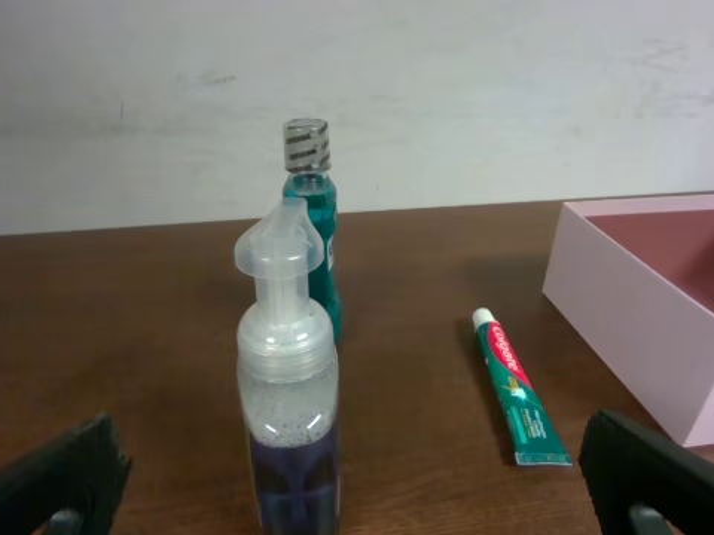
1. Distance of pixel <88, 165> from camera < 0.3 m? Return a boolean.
False
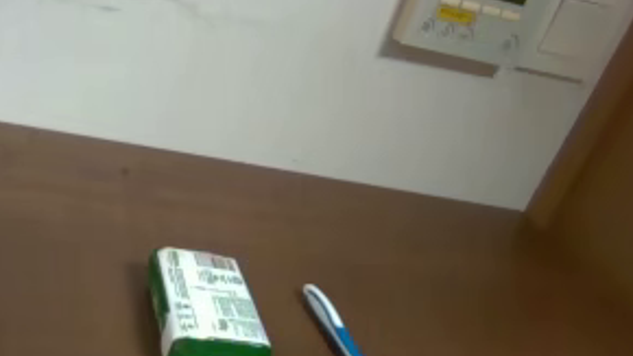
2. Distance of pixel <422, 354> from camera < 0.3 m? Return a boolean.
False
